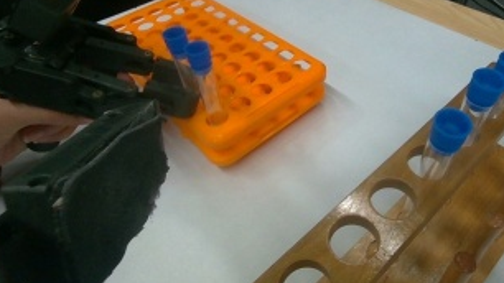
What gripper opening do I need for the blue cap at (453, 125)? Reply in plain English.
My estimate is 0.015 m.
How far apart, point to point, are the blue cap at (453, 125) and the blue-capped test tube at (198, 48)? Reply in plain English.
Roughly 0.163 m in a straight line.
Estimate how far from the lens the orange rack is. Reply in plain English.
Looks like 0.311 m.
